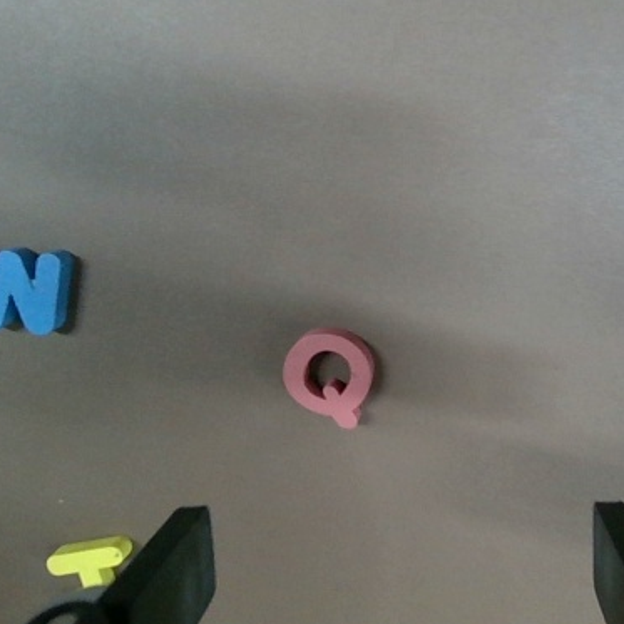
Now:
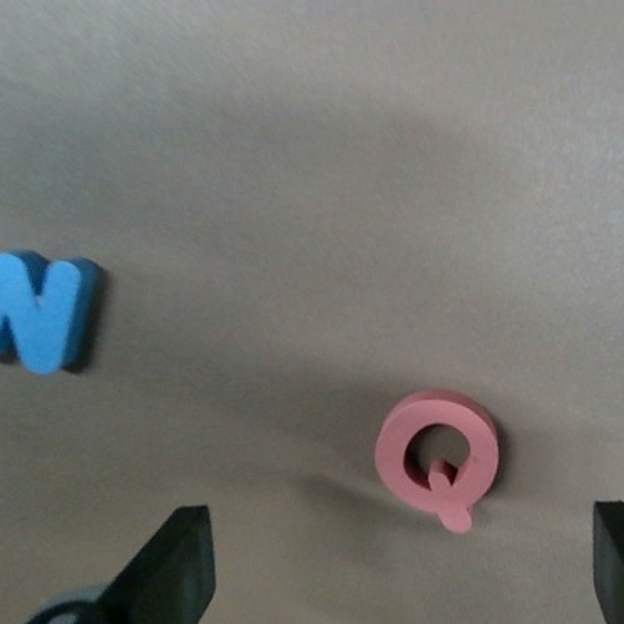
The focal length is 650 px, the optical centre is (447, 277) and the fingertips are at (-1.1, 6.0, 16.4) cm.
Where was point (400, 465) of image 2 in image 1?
[301, 382]
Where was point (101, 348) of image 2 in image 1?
[82, 314]
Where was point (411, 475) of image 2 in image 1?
[309, 389]
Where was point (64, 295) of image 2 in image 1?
[51, 278]
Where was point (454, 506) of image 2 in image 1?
[343, 410]
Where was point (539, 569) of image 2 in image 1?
[415, 453]
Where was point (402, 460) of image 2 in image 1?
[302, 378]
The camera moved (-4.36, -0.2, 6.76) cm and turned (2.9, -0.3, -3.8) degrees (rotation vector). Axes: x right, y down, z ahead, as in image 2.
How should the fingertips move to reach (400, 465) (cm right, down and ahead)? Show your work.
In image 1: (301, 382)
Lens distortion: small
Corrected for the turn = (301, 382) rotated by (-2.9, 0.3, 3.8) degrees = (295, 406)
Parallax in x = 295 - 400 = -105 px
Pixels from centre = 295 - 447 = -152 px
Depth = (focal length * move right - pixels from centre * move ahead) / parallax = (650 * (-4.36) - (-152) * 6.76) / (-105) = (-2834 - (-1027.52)) / (-105) = -1806.48 / (-105) = 17.2 cm
Right of the camera = (x - centre x) * depth / focal length = (400 - 447) * 17.2 / 650 = -1.2 cm
Down from the camera = (y - centre y) * depth / focal length = (465 - 277) * 17.2 / 650 = 5.0 cm
From the fingertips = (right, down, depth) - fingertips = (-1.2, 5.0, 17.2) - (-1.1, 6.0, 16.4) = (-0.1, -1.0, 0.8) cm
Between the fingers? maybe
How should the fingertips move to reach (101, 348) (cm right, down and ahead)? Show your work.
In image 1: (82, 314)
Lens distortion: small
Corrected for the turn = (82, 314) rotated by (-2.9, 0.3, 3.8) degrees = (83, 323)
Parallax in y = 323 - 348 = -25 px
Pixels from centre = 323 - 277 = 46 px
Depth = (focal length * move down - pixels from centre * move ahead) / parallax = (650 * (-0.2) - 46 * 6.76) / (-25) = (-130 - 310.96) / (-25) = -440.96 / (-25) = 17.6 cm
Right of the camera: about -9.5 cm
Down from the camera: about 2.0 cm
From the fingertips = (right, down, depth) - fingertips = (-9.5, 2.0, 17.6) - (-1.1, 6.0, 16.4) = (-8.4, -4.0, 1.2) cm
Between the fingers? no
